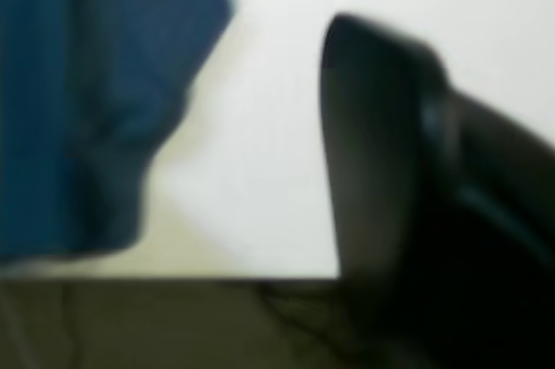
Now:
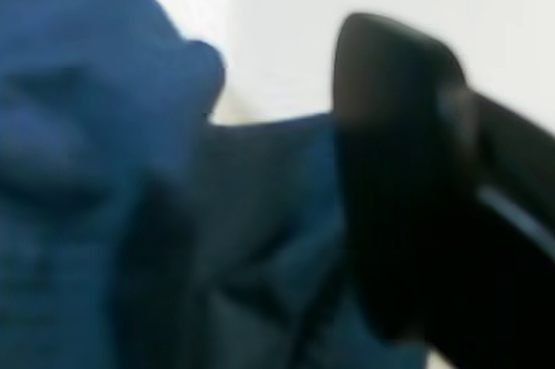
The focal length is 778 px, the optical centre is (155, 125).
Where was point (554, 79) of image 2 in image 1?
out of view
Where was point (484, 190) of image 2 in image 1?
on the gripper
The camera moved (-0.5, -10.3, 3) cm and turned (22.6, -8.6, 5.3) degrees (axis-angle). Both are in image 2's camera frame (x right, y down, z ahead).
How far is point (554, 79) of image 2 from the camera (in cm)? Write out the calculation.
Same point in image 1: out of view, so can't triangulate
Depth ≈ 20.7 cm
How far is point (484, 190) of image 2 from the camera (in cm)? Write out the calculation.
Same point in image 1: it moves with the camera, so can't triangulate
Depth ≈ 7.8 cm
